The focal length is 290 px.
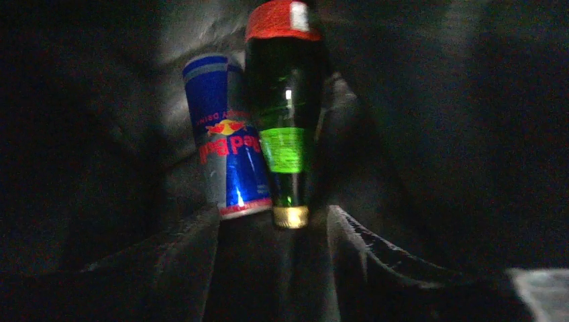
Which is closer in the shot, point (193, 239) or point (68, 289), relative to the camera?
point (68, 289)

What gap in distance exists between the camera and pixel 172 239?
0.314 ft

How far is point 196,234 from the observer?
108mm

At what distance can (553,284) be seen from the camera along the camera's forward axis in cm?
3.4

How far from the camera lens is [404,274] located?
2.69 inches

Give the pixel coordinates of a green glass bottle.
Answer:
(285, 107)

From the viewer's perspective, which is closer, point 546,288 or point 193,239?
point 546,288

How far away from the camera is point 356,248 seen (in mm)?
90

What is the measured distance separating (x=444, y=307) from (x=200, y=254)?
9.1 cm

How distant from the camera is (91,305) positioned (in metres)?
0.051

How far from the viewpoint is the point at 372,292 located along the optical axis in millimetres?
71

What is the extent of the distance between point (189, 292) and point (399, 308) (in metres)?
0.074

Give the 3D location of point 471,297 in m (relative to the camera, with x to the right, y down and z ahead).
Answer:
(0.025, 0.019, 0.039)

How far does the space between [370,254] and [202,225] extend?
0.067 meters

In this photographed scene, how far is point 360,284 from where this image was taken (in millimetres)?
82

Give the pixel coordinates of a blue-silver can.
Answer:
(225,134)

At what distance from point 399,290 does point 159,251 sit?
0.217 ft

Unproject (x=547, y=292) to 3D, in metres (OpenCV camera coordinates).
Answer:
(0.029, 0.015, 0.032)
